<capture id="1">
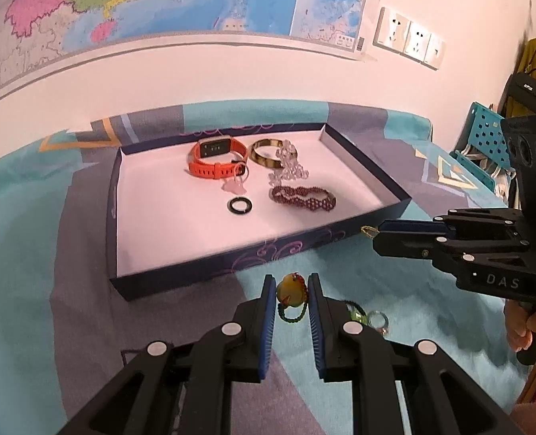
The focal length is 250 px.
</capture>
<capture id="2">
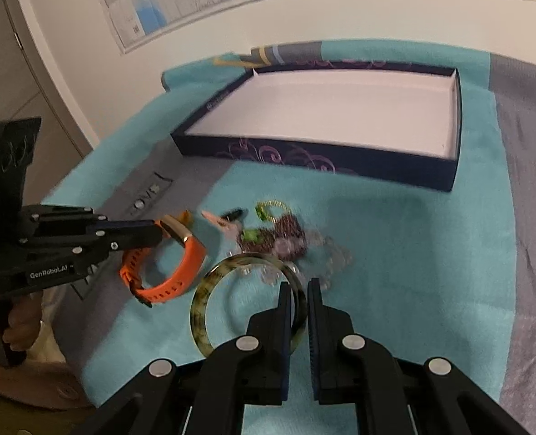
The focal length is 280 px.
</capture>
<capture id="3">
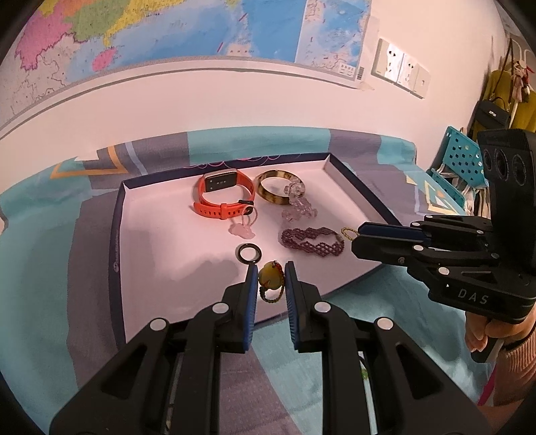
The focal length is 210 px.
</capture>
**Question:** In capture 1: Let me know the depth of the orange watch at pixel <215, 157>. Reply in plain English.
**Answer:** Somewhere near 298 mm.

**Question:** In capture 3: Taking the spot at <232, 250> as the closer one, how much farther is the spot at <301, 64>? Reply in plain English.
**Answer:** Close to 67 mm.

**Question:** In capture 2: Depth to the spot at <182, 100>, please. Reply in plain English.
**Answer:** I'd say 493 mm.

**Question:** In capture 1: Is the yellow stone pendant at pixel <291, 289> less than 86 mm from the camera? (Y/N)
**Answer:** N

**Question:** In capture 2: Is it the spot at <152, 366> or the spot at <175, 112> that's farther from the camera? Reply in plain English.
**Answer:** The spot at <175, 112> is the farther one.

